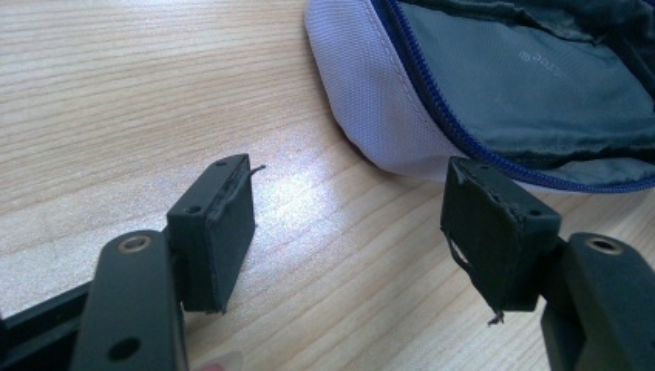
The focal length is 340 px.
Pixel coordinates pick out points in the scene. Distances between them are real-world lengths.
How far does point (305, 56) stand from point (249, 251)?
87 millimetres

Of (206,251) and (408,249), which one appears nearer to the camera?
(206,251)

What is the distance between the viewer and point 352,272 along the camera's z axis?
0.109 m

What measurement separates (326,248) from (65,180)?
7.9 centimetres

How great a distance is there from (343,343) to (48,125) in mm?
109

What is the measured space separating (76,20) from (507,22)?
20.9cm

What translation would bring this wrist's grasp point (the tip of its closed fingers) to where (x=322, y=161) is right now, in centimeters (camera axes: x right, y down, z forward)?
(-0.7, -0.4, 1.5)

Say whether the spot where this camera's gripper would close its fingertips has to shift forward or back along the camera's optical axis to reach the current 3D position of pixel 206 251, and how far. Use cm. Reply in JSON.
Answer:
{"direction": "back", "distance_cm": 4.2}

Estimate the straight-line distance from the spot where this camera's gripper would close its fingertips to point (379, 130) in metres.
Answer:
0.019

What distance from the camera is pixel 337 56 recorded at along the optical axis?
0.398ft

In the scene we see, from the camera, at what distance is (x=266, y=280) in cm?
9.9

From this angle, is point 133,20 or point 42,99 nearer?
point 42,99

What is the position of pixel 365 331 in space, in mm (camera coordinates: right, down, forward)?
(11, 44, 102)

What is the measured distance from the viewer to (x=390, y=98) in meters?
0.105

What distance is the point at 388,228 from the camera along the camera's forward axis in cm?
12.0

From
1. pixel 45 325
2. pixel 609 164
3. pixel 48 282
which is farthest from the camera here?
pixel 609 164

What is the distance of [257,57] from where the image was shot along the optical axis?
135 millimetres

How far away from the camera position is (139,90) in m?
0.113

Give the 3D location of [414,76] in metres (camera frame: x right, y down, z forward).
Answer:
(0.025, -0.031, 0.096)

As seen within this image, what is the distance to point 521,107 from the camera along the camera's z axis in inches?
6.37

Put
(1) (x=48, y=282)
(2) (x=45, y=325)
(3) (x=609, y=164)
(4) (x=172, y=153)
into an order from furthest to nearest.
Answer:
(3) (x=609, y=164), (4) (x=172, y=153), (1) (x=48, y=282), (2) (x=45, y=325)

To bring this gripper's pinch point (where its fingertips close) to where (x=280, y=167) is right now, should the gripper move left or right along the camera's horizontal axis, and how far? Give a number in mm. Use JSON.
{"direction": "left", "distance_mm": 21}

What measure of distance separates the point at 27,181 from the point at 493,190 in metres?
0.119

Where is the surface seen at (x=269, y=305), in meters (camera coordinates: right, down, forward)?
(-0.017, 0.035, 0.097)

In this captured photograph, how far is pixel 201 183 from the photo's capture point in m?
0.077

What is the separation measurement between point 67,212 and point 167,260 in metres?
0.054

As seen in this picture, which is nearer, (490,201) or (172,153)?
(490,201)
